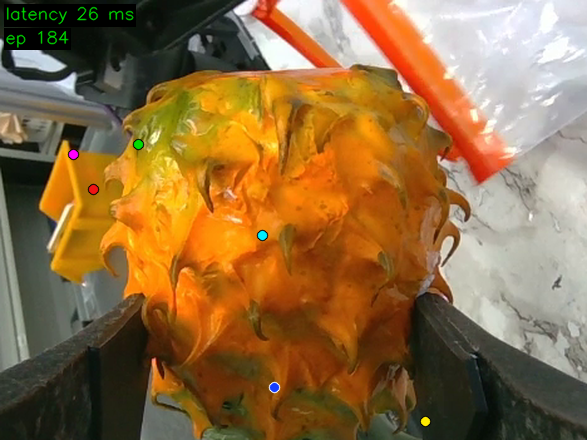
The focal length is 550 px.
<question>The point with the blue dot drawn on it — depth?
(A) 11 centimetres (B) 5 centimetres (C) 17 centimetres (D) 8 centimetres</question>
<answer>A</answer>
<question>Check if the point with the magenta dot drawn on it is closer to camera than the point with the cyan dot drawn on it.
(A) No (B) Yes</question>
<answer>A</answer>
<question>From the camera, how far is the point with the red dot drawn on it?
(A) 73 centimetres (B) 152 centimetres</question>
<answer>A</answer>
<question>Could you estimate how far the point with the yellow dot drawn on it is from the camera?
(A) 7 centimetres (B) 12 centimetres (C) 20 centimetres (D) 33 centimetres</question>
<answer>B</answer>
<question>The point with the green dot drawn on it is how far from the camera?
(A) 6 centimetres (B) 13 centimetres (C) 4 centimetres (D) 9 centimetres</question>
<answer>B</answer>
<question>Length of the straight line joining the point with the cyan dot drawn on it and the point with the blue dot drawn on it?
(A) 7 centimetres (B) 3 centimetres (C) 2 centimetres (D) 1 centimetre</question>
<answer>B</answer>
